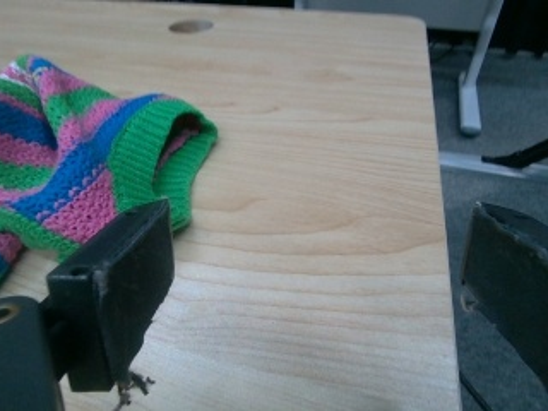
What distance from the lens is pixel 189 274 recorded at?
164 millimetres

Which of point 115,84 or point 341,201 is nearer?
point 341,201

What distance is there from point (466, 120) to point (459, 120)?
6.1 cm

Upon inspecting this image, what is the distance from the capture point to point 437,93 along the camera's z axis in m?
1.548

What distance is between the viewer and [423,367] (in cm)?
13.0

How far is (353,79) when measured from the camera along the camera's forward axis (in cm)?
30.0

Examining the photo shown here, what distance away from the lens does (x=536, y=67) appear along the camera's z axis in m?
1.716

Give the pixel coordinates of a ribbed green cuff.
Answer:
(175, 136)

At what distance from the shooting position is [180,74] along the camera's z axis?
1.045 feet

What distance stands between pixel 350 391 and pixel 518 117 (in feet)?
5.223

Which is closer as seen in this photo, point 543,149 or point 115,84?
point 115,84

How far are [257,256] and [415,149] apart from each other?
0.402 feet

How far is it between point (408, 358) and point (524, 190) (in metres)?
1.204

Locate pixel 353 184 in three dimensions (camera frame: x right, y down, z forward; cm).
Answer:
(4.4, -1.2, 20.5)

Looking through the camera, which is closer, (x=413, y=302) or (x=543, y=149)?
(x=413, y=302)

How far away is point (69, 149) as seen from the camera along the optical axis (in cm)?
17.2

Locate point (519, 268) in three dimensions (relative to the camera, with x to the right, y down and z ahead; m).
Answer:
(0.048, 0.012, 0.072)

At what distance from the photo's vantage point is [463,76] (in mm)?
1534
